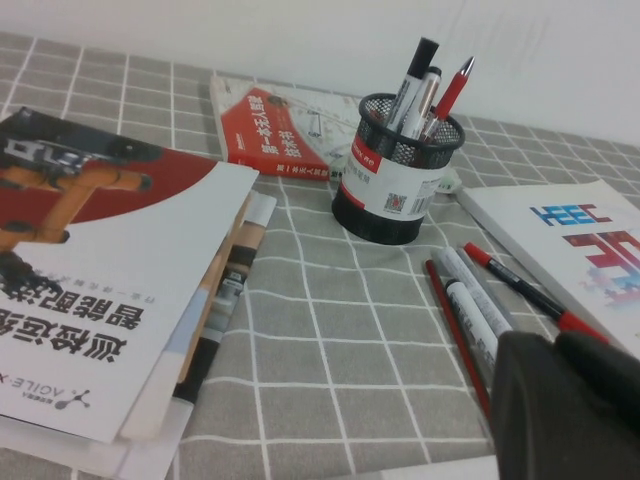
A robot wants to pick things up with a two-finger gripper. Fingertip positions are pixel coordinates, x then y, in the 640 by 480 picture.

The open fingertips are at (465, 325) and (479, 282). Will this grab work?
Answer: No

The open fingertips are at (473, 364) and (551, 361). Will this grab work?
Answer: No

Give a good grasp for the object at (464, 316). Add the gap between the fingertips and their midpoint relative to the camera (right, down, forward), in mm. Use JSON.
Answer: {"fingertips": [[437, 301], [507, 304]], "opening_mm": 63, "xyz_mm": [125, 43, 478]}

